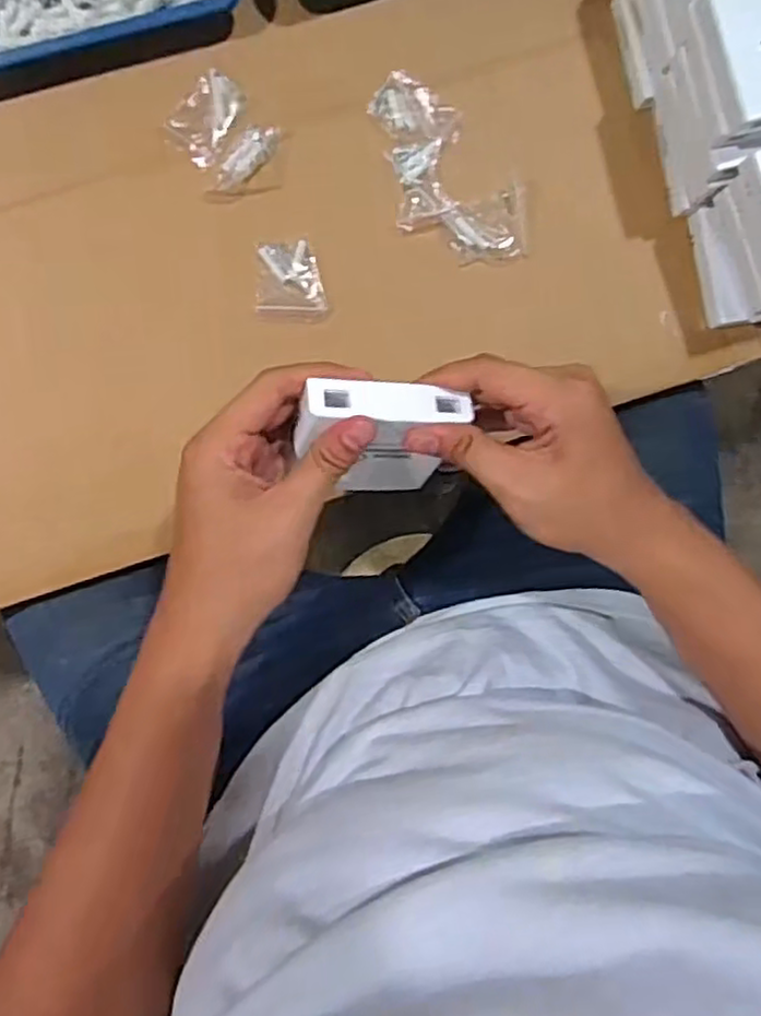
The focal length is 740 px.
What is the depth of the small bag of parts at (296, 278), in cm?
52.8
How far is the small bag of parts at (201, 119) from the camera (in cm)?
53.3
